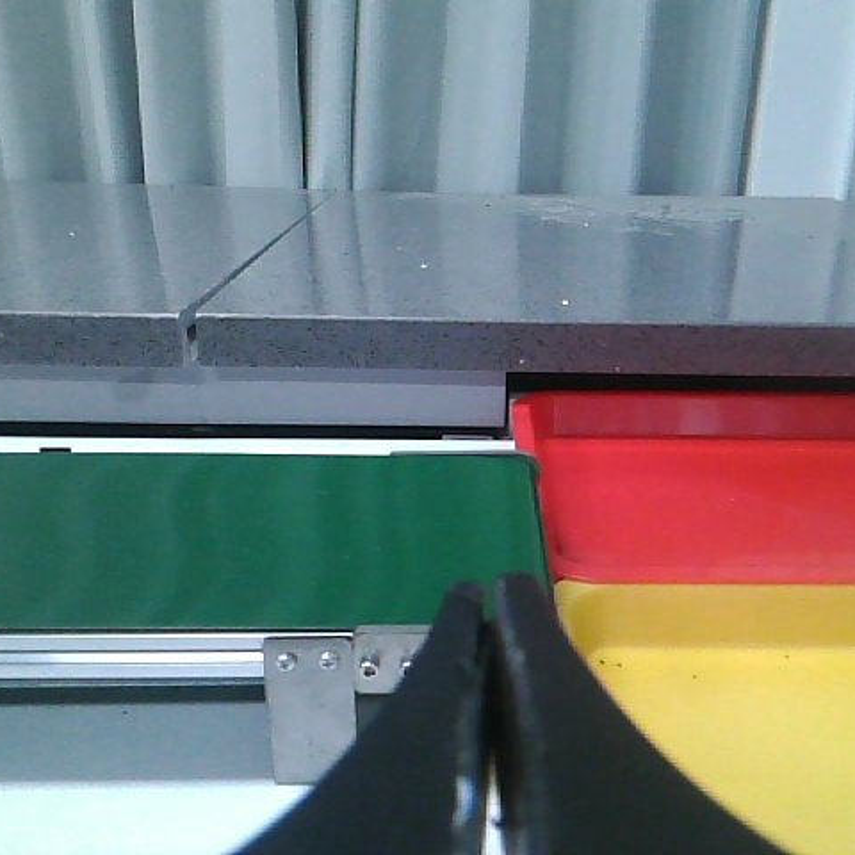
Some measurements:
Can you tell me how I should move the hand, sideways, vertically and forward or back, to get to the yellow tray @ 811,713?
13.6 centimeters to the right, 18.7 centimeters down and 21.4 centimeters forward to reach the yellow tray @ 811,713.

